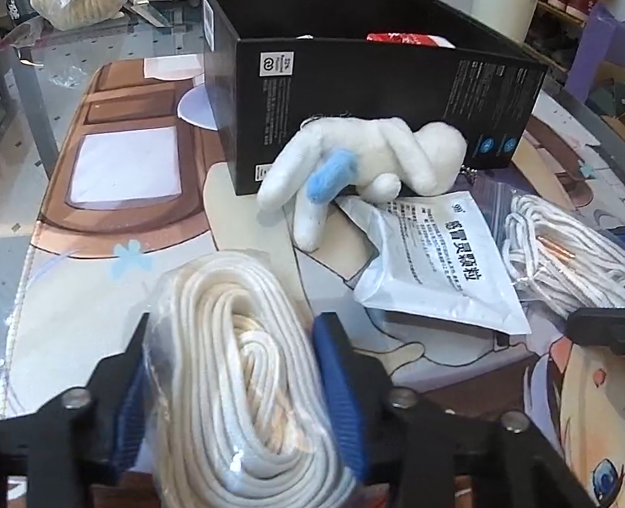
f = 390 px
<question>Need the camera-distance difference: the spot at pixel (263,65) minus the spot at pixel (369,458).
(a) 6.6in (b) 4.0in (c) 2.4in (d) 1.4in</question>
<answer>c</answer>
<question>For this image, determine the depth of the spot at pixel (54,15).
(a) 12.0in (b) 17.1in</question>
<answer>a</answer>
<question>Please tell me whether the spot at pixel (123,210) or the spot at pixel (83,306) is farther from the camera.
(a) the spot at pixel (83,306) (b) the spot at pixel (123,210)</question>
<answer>b</answer>
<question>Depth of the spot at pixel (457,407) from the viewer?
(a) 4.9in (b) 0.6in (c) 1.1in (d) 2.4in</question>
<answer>a</answer>
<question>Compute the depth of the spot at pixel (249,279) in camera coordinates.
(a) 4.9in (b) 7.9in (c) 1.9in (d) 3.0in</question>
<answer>a</answer>
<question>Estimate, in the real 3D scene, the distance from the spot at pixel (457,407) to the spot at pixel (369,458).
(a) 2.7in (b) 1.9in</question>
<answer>a</answer>
